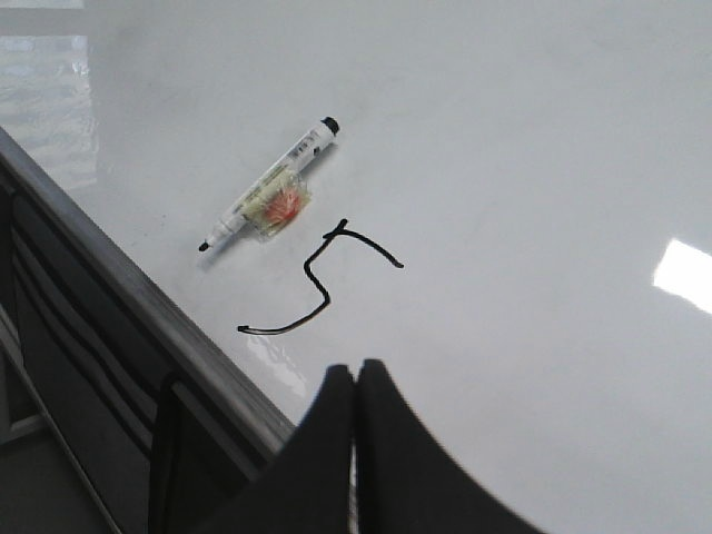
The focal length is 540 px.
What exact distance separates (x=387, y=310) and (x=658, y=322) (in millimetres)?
144

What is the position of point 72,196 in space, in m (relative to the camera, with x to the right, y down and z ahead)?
(-0.260, -0.053, 0.498)

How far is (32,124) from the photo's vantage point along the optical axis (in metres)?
0.580

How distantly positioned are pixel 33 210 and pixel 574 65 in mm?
546

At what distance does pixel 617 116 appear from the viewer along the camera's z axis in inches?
12.97

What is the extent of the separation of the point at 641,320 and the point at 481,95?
0.603ft

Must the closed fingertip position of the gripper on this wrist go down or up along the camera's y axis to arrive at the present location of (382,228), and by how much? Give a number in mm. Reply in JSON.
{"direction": "up", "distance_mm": 49}

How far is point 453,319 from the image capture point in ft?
1.026

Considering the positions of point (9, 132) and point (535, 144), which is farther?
point (9, 132)

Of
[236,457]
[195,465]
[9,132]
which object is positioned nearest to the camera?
[236,457]

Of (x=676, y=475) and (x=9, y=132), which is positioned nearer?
(x=676, y=475)

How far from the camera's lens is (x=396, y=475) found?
0.073 metres

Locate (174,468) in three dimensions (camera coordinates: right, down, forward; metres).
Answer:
(-0.180, 0.207, 0.532)

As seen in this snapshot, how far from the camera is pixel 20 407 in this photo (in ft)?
3.774

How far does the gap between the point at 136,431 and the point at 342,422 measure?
1.789 ft

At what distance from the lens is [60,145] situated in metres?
0.544

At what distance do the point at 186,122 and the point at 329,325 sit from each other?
254 mm

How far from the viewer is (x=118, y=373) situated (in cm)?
54.7

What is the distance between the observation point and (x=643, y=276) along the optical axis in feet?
0.935

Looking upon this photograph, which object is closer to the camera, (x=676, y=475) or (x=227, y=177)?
(x=676, y=475)

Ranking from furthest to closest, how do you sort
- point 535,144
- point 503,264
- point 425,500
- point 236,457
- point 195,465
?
point 195,465 → point 236,457 → point 535,144 → point 503,264 → point 425,500

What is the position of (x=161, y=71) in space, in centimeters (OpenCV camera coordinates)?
(-19.3, -17.9, 53.4)

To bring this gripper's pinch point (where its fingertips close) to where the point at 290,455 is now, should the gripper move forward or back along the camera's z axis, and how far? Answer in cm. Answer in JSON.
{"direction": "back", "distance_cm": 3.9}

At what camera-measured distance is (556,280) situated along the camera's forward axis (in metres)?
0.300

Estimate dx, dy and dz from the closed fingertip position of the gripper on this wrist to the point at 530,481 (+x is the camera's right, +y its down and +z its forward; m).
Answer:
(0.081, 0.077, 0.148)

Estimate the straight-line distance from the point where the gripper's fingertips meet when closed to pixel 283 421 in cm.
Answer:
22.4

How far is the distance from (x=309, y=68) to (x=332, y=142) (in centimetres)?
8.7
